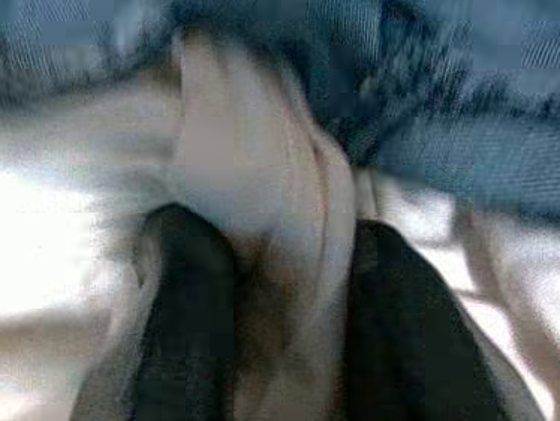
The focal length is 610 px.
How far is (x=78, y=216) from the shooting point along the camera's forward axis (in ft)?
0.32

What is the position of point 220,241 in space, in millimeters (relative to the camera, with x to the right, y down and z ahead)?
(-8, 4, 82)

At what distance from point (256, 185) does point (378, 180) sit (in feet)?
0.09

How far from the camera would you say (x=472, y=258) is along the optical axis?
0.332 feet

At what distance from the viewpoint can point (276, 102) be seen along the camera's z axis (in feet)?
0.30

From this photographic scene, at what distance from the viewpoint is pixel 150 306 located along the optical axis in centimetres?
6.9

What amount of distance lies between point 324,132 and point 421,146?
0.02m

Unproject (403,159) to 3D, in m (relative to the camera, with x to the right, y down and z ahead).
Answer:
(0.020, -0.009, 0.101)

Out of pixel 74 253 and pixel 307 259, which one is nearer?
pixel 307 259

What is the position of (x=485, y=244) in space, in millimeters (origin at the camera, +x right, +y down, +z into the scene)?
(33, 5, 101)

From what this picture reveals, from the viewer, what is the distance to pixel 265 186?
8.2cm

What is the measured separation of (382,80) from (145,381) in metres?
0.06

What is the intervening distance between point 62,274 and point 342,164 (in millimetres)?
51

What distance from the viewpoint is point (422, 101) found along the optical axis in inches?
3.89

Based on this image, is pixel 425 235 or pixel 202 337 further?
pixel 425 235

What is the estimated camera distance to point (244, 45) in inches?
4.13

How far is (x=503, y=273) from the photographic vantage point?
0.10 metres

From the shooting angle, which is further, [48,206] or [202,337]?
[48,206]

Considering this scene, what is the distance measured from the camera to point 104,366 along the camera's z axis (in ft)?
0.21

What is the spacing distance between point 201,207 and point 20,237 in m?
0.04

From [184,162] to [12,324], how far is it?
0.04 m
